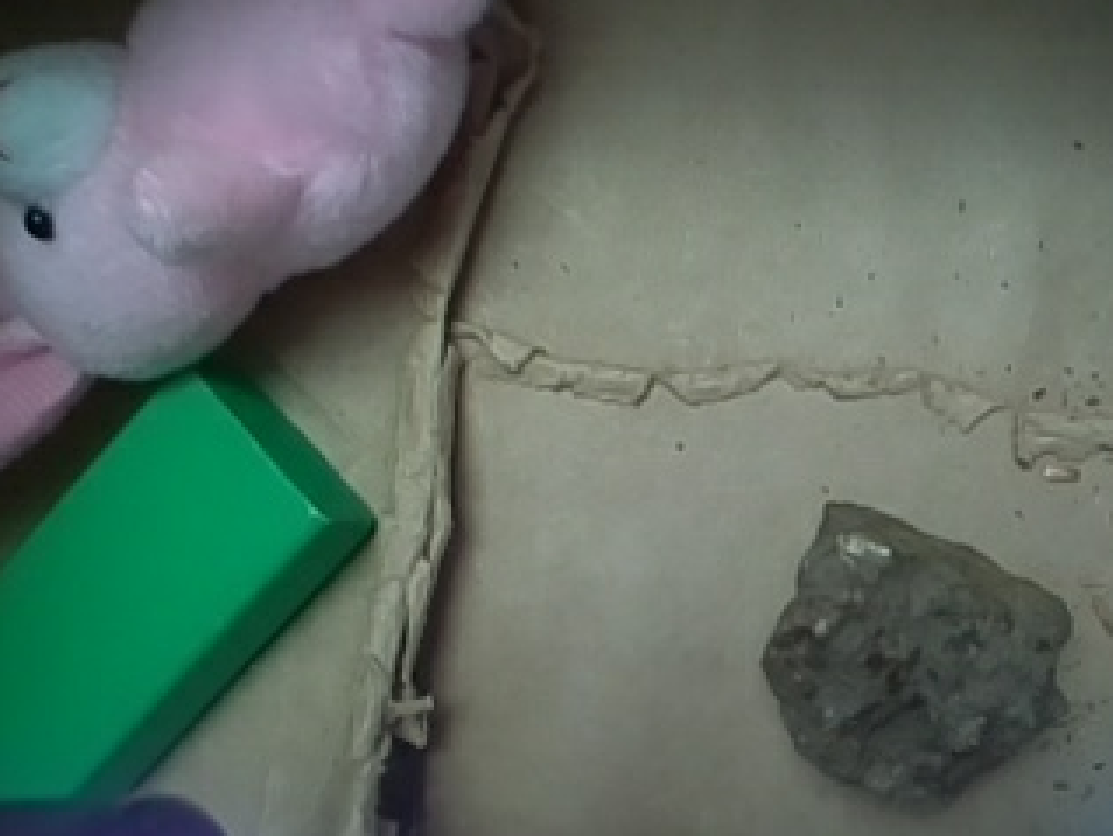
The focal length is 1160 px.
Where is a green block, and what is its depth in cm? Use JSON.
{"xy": [208, 519], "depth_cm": 14.4}
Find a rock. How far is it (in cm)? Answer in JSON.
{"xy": [883, 620], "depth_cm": 14.5}
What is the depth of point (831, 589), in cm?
14.7
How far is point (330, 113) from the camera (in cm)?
12.4
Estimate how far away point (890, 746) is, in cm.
14.3
